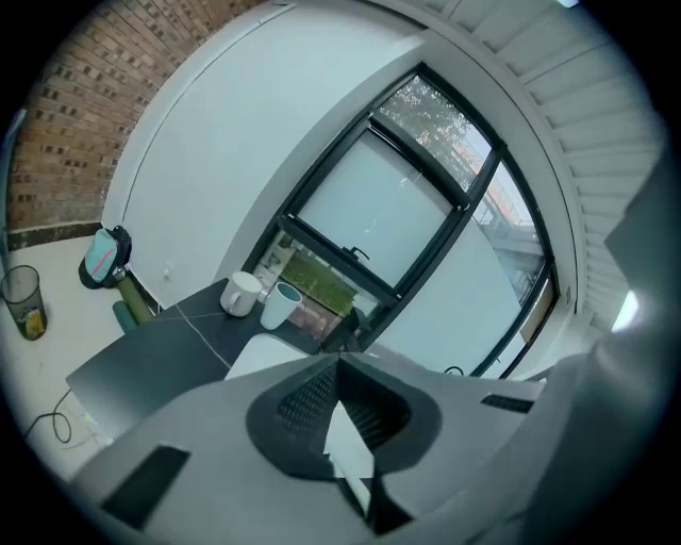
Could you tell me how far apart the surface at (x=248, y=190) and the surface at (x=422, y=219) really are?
119.3 cm
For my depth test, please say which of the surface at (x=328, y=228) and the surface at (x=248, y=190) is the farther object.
The surface at (x=328, y=228)
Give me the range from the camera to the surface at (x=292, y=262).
116.2 cm
